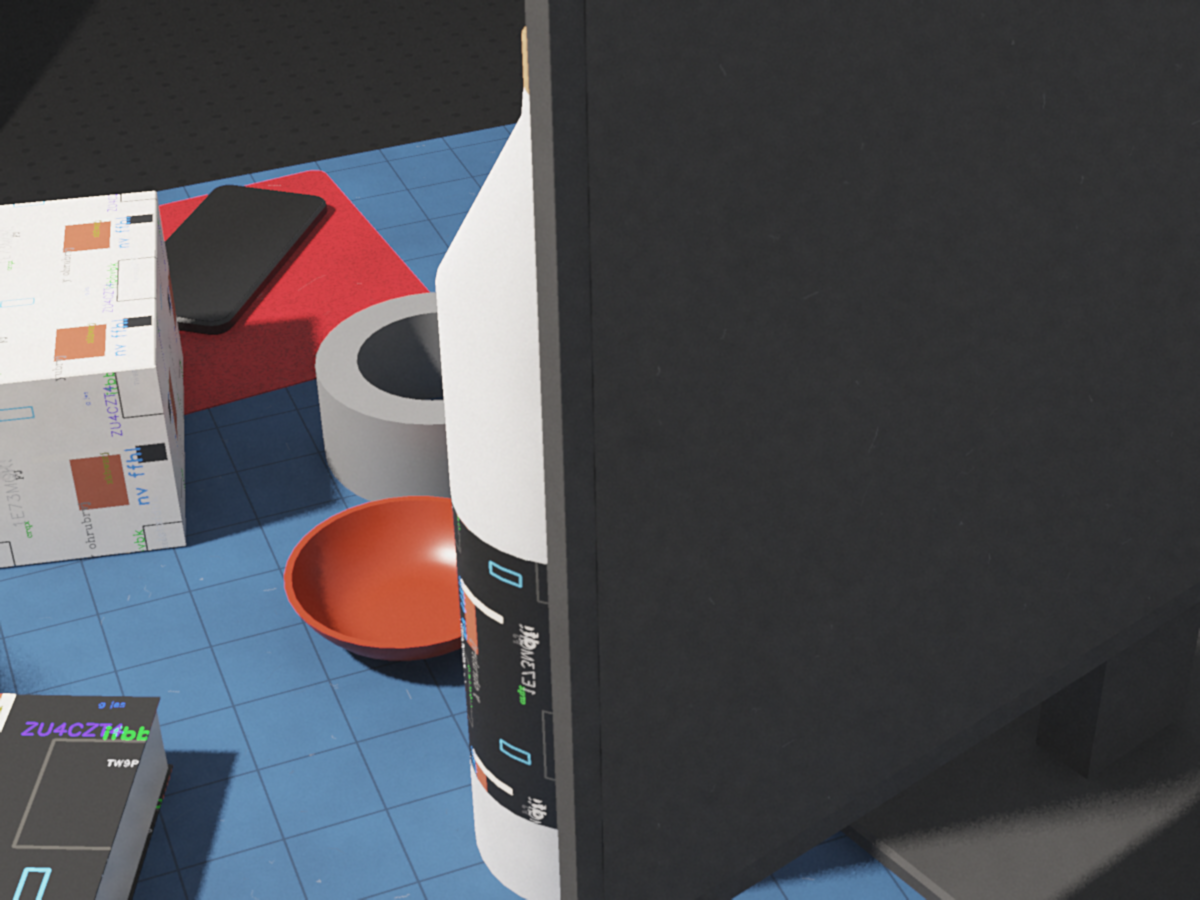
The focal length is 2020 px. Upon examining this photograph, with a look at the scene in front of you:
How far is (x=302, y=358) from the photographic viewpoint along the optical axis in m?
1.01

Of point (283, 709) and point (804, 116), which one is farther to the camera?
point (283, 709)

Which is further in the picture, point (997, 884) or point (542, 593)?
point (997, 884)

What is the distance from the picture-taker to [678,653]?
0.53 metres

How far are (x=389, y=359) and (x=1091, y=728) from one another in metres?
0.38

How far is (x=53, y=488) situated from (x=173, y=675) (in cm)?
10.3

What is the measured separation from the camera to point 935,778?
2.454 feet

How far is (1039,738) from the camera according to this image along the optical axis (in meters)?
0.76

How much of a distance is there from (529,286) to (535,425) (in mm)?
43

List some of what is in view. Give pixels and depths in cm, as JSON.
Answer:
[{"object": "phone", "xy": [234, 251], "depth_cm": 108.5}]

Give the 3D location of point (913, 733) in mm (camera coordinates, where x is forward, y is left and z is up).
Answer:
(629, -98, -88)

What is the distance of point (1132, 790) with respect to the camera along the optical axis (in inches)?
29.18

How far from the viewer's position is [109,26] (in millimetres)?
3466

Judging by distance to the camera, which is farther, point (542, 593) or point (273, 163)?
point (273, 163)

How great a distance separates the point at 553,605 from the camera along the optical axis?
1.642 ft

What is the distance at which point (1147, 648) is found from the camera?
28.70 inches

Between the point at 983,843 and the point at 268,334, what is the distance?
0.48 metres

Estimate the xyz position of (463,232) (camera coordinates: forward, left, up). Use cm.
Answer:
(60.0, 4.1, 6.5)
